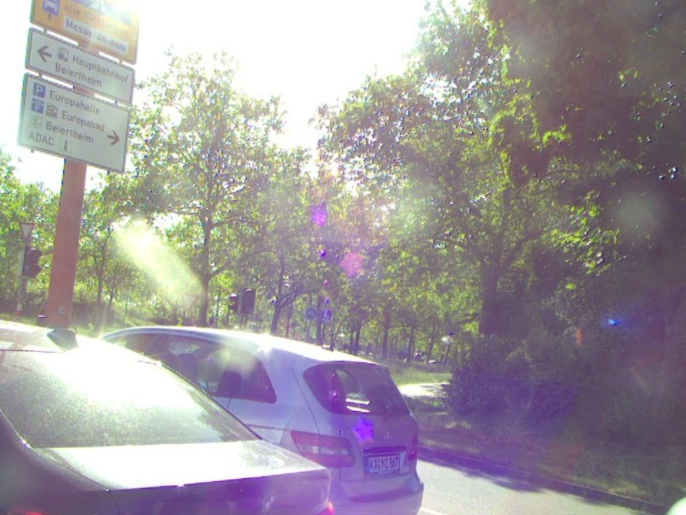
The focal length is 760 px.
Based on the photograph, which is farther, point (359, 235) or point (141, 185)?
point (141, 185)

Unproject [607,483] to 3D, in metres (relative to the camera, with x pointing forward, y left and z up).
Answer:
(11.44, -4.09, -3.34)

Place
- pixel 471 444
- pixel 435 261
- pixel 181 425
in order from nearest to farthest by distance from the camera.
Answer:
pixel 181 425 < pixel 471 444 < pixel 435 261

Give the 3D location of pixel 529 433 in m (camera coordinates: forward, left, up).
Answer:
(14.99, -3.74, -3.40)

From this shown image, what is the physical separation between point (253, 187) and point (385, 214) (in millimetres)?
7007

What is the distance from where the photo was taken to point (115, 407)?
2928mm

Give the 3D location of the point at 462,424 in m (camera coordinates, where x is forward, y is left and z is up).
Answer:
(16.61, -2.66, -3.57)

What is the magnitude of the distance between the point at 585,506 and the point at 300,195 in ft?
90.4

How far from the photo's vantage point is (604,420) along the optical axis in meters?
14.9

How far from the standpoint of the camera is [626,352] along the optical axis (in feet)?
55.4

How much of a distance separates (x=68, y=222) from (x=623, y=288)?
48.9 meters

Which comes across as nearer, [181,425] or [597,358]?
[181,425]

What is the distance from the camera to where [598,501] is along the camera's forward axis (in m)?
10.8

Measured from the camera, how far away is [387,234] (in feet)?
99.8

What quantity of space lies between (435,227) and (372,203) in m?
2.96

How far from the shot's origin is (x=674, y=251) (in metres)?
14.1

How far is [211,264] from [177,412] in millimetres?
33106

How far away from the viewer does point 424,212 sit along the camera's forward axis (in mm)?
30234

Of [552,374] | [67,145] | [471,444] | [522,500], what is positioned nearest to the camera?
[522,500]

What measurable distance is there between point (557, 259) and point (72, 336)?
1365cm

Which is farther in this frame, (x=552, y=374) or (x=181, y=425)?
(x=552, y=374)

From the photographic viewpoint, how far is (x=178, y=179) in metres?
39.4

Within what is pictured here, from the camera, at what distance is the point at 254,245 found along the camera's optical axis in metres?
32.9
